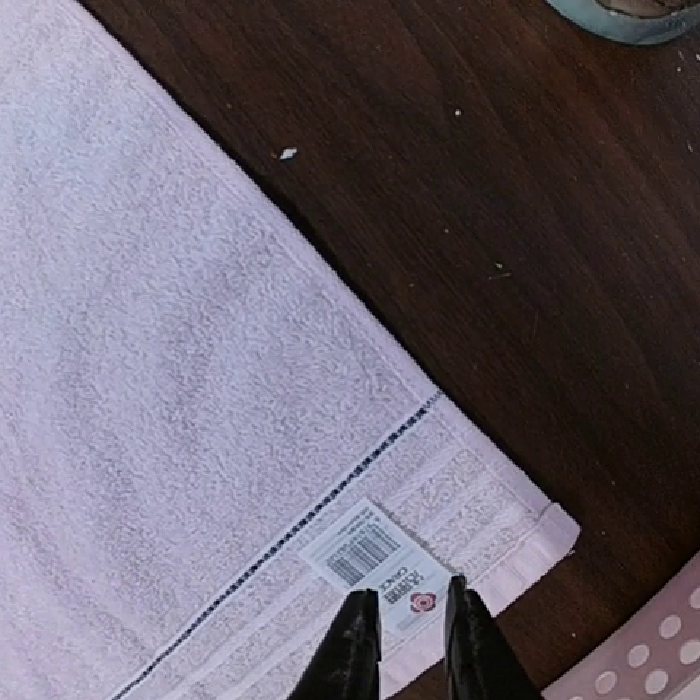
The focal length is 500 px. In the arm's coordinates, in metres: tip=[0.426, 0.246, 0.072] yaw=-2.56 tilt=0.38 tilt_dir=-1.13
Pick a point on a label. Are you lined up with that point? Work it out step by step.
Label: pixel (365, 550)
Going straight down, the gripper lands at: (404, 515)
Gap right in the picture ≈ -0.013 m
Gap up in the picture ≈ -0.013 m
Picture right, in the arm's axes = (cos(yaw), sin(yaw)) = (cos(-2.56), sin(-2.56)) = (-0.836, -0.549)
Picture up, in the arm's axes = (-sin(yaw), cos(yaw)) = (0.549, -0.836)
Move = gap right × picture right + gap up × picture up = -0.013 × (-0.836, -0.549) + (-0.013) × (0.549, -0.836) = (0.004, 0.018) m
New position = tip + move = (0.426, 0.246) + (0.004, 0.018) = (0.430, 0.264) m
Length of the move = √(0.004² + 0.018²) = 0.018 m
Lined up (within 0.02 m)? 0.018 < 0.02, so yes
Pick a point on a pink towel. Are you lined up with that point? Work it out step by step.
Pink towel: pixel (168, 394)
Going straight down, the gripper lands at: (404, 515)
Gap right in the picture ≈ -0.073 m
Gap up in the picture ≈ 0.040 m
Picture right, in the arm's axes = (cos(yaw), sin(yaw)) = (cos(-2.56), sin(-2.56)) = (-0.836, -0.549)
Picture up, in the arm's axes = (-sin(yaw), cos(yaw)) = (0.549, -0.836)
Move = gap right × picture right + gap up × picture up = -0.073 × (-0.836, -0.549) + 0.040 × (0.549, -0.836) = (0.083, 0.007) m
New position = tip + move = (0.426, 0.246) + (0.083, 0.007) = (0.509, 0.253) m
Length of the move = √(0.083² + 0.007²) = 0.083 m
Lined up (within 0.02 m)? 0.083 ≥ 0.02, so no
